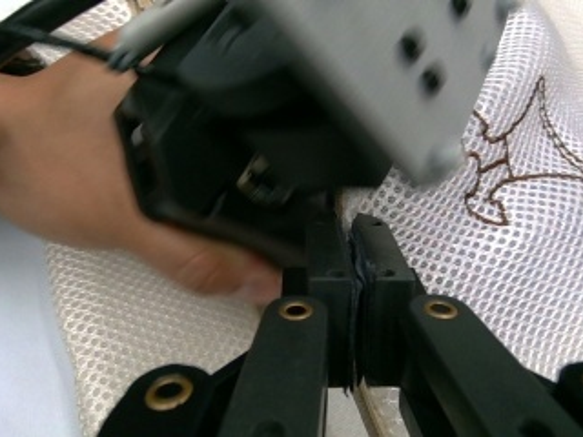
(1) In terms of distance to the camera, which is greater: pixel (x=281, y=403) or pixel (x=22, y=88)?
Solution: pixel (x=22, y=88)
(2) Pixel (x=13, y=152) — depth? Give it in centimeters. A rough figure will do.
Solution: 10
(3) Of the two, pixel (x=173, y=372) and pixel (x=53, y=157), which one is farther back?
Solution: pixel (x=53, y=157)
(4) Looking at this photo, what's the depth of pixel (x=117, y=301)? Give it in centimeters. A rough figure will do.
Solution: 17
(5) I'd like to know the distance between pixel (x=53, y=157) and pixel (x=281, y=403). Give it in centimeters. A rough figure will do.
Solution: 8
(6) Along the viewing direction, how far away is pixel (x=270, y=370)? Give it in centimeters. A rough figure will do.
Solution: 7
(7) Next, the distance between pixel (x=173, y=372) and pixel (x=22, y=88). Give it in centimeters. A rough figure will do.
Solution: 9
(8) Using depth, how far is pixel (x=117, y=301) from pixel (x=13, y=152)? Give it in centimeters. A rough figure will do.
Solution: 9
